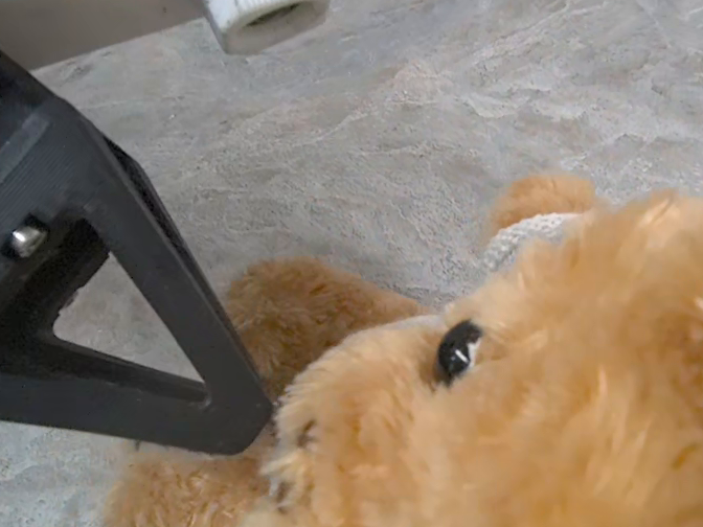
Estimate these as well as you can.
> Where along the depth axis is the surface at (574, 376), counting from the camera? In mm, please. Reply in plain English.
It's roughly 89 millimetres from the lens.
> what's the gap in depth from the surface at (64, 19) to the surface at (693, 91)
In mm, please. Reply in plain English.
The surface at (693, 91) sits 260 millimetres further back.
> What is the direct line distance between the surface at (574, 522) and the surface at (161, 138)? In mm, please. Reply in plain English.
The distance is about 470 millimetres.
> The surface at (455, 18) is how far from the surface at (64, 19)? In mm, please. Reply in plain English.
It comes to 420 millimetres.
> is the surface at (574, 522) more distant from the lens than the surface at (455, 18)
nope
